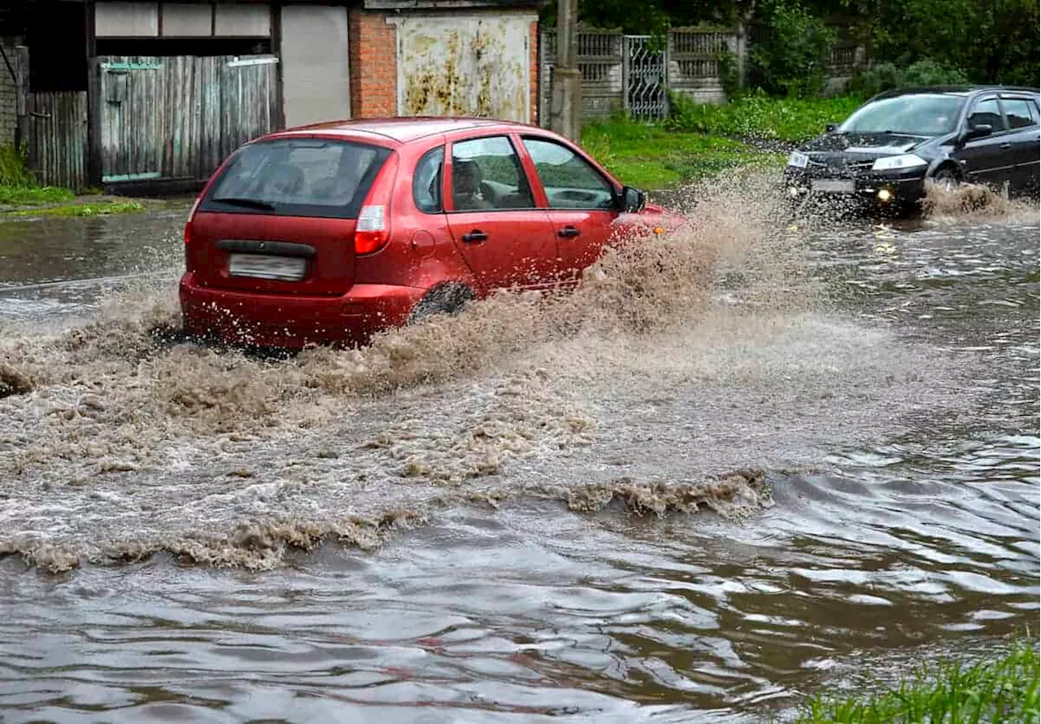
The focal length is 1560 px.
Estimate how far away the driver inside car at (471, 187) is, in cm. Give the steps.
Opposite edges: (471, 159), (471, 210)
Physical size: about 31.3 cm
Size in pixels = 210 - 159 = 51 px
Distance = focal length * physical size / size in pixels = 1560 * 31.3 / 51 = 957.4 cm
